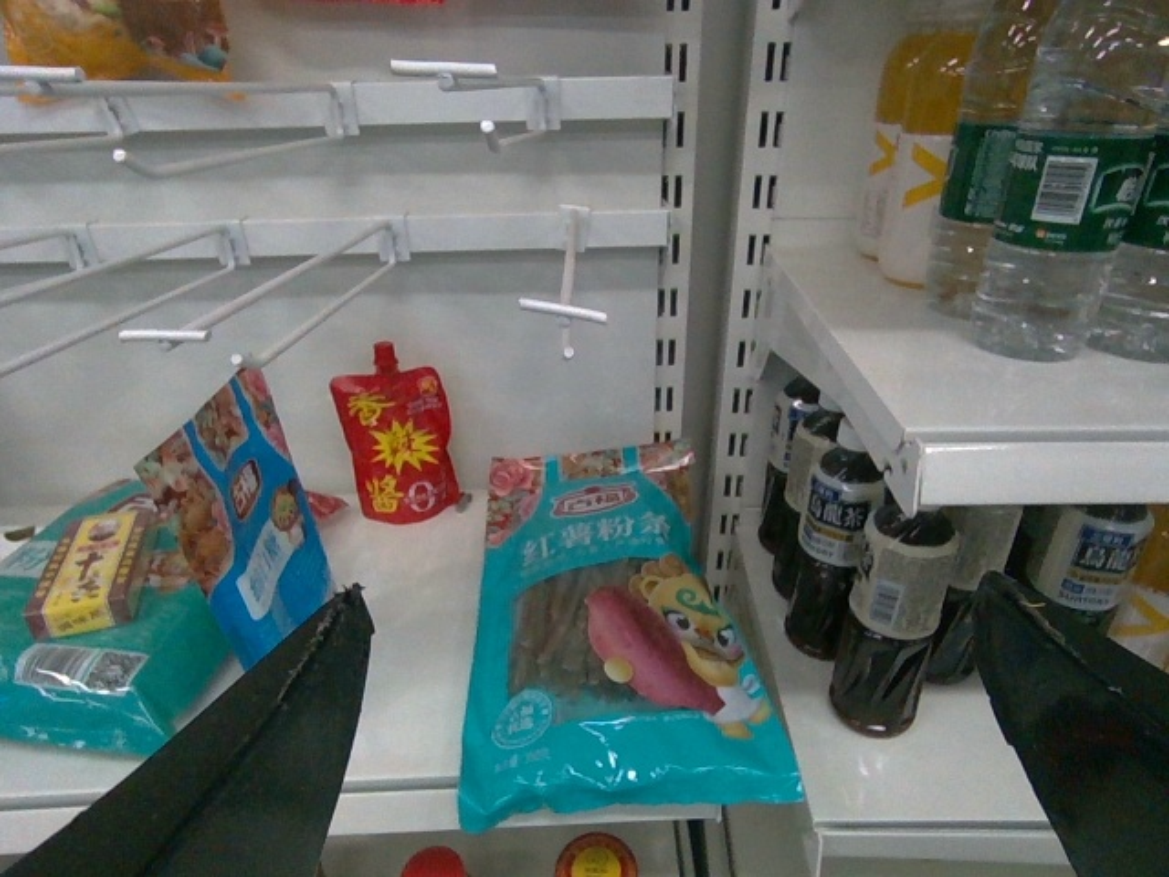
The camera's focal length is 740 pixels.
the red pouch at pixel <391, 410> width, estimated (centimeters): 9.3
